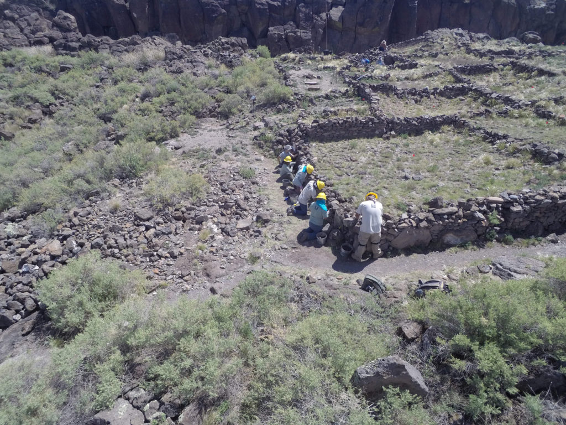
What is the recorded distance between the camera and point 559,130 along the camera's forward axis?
36.6 feet

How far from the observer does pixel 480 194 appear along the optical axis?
319 inches

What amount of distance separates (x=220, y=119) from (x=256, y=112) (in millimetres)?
1879

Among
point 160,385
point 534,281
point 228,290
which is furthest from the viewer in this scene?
point 228,290

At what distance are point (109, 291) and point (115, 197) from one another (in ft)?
14.2

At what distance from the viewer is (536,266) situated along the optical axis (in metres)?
6.04

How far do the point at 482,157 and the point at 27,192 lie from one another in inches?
581

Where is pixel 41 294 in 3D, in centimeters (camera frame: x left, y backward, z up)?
(443, -554, -150)

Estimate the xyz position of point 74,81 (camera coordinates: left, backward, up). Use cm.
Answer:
(1266, -1828, 793)

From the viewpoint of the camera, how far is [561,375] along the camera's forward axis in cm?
335

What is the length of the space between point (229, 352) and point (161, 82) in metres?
17.7

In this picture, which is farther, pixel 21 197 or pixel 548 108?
pixel 548 108

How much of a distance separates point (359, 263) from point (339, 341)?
311 cm

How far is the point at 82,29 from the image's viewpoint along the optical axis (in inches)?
1053

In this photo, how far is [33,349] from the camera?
5152 mm

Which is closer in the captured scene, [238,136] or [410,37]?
[238,136]

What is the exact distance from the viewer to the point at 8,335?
18.1ft

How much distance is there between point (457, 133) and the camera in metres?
12.4

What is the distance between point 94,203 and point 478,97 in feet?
58.2

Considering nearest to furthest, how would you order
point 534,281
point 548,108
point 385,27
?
point 534,281, point 548,108, point 385,27

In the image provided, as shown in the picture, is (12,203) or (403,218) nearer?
(403,218)

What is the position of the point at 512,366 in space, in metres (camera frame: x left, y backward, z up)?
(-2.63, -3.45, -1.76)

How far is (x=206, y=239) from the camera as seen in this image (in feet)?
24.8
